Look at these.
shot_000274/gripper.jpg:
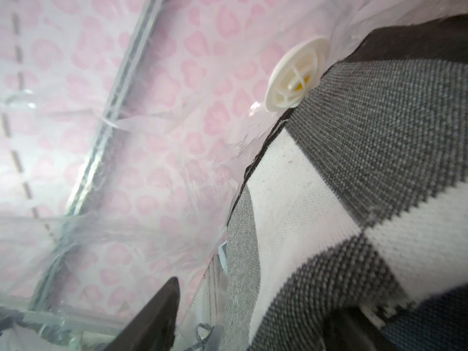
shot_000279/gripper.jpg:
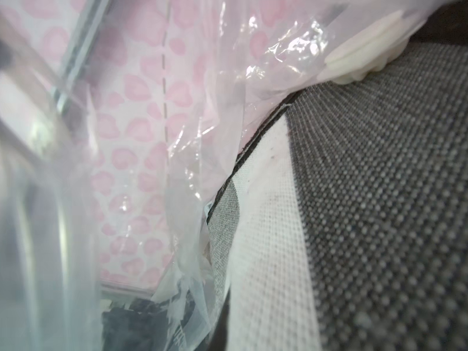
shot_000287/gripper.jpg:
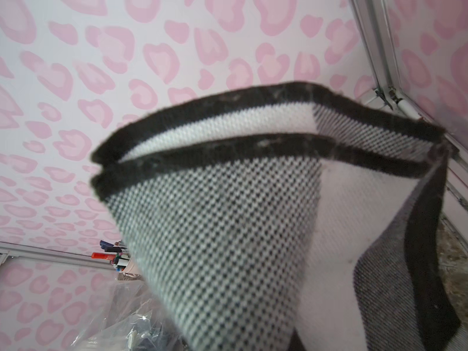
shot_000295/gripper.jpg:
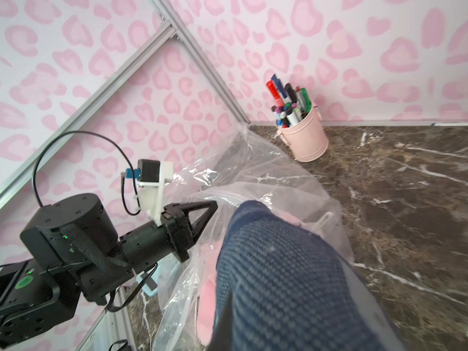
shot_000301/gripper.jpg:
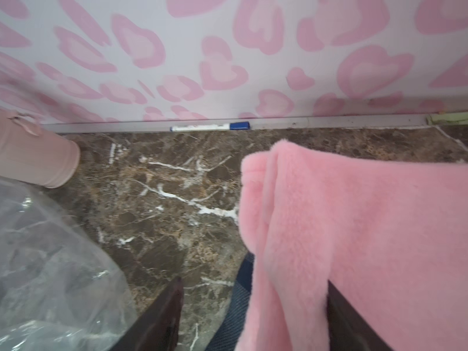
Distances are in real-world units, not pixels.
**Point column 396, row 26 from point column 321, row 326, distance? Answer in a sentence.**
The Euclidean distance from point column 396, row 26 to point column 321, row 326 measures 23.2 cm.

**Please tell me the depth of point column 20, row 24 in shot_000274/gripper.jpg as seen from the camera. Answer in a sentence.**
Point column 20, row 24 in shot_000274/gripper.jpg appears at a camera distance of 45.1 cm.

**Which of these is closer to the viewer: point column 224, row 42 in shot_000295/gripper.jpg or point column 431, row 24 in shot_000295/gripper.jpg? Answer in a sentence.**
Of point column 431, row 24 in shot_000295/gripper.jpg and point column 224, row 42 in shot_000295/gripper.jpg, the one nearer the lens is point column 431, row 24 in shot_000295/gripper.jpg.

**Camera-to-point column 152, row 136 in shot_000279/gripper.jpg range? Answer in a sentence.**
The z-distance from the camera to point column 152, row 136 in shot_000279/gripper.jpg is 52.6 cm.

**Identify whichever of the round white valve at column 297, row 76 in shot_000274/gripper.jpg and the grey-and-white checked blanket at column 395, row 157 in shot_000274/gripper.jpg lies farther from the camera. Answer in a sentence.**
From the camera's viewpoint, the farther of the round white valve at column 297, row 76 in shot_000274/gripper.jpg and the grey-and-white checked blanket at column 395, row 157 in shot_000274/gripper.jpg is the round white valve.

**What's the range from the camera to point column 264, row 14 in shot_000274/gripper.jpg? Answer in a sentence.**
The distance from the camera to point column 264, row 14 in shot_000274/gripper.jpg is 48.9 cm.

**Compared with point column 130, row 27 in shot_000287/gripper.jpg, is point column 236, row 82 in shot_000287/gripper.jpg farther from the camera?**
yes

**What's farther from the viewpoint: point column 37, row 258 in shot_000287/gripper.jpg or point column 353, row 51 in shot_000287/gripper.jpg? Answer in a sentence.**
As for point column 37, row 258 in shot_000287/gripper.jpg and point column 353, row 51 in shot_000287/gripper.jpg, the farther away is point column 37, row 258 in shot_000287/gripper.jpg.

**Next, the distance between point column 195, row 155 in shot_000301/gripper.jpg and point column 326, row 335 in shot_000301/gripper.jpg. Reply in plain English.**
Straight-line distance, point column 195, row 155 in shot_000301/gripper.jpg to point column 326, row 335 in shot_000301/gripper.jpg: 27.7 cm.

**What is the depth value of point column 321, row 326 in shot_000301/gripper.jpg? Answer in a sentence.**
The z-distance from the camera to point column 321, row 326 in shot_000301/gripper.jpg is 7.4 cm.

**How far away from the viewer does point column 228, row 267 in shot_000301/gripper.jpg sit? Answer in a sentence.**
The camera sees point column 228, row 267 in shot_000301/gripper.jpg at a depth of 25.3 cm.

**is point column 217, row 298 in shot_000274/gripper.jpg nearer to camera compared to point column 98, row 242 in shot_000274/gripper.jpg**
yes

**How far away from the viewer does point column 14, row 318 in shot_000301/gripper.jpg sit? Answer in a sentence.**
Point column 14, row 318 in shot_000301/gripper.jpg appears at a camera distance of 33.3 cm.

